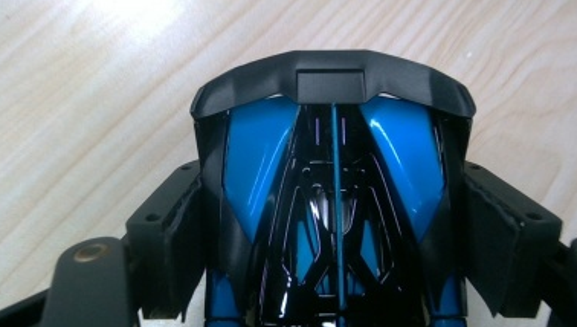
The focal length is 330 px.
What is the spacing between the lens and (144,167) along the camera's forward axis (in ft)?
0.403

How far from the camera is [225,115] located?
0.273 ft

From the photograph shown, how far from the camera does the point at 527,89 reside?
12.5cm

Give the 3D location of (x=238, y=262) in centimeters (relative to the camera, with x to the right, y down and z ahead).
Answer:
(-1.1, 2.2, 7.5)

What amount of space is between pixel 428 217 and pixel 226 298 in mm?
48

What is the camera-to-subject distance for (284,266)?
0.075m

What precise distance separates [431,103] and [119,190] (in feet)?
0.351

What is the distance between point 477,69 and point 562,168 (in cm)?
4.7

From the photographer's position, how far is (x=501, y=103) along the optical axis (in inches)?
4.88

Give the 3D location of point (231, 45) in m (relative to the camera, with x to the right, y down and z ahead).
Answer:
(-0.024, -0.050, 0.139)

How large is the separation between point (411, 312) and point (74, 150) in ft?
0.416

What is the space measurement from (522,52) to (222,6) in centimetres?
12.8

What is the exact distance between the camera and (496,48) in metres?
0.132

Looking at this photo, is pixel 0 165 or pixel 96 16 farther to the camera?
pixel 96 16

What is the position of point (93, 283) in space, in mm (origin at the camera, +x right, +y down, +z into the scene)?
(-32, 20, 55)

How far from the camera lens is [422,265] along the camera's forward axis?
72 millimetres

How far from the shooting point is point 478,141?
12.0 centimetres

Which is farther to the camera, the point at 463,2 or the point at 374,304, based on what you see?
the point at 463,2

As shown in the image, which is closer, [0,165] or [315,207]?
[315,207]

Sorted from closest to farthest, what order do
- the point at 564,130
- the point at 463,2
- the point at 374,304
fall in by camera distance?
1. the point at 374,304
2. the point at 564,130
3. the point at 463,2

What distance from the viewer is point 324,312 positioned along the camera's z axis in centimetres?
7.3

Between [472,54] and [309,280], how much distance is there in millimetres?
115

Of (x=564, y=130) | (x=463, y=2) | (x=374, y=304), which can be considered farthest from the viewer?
(x=463, y=2)
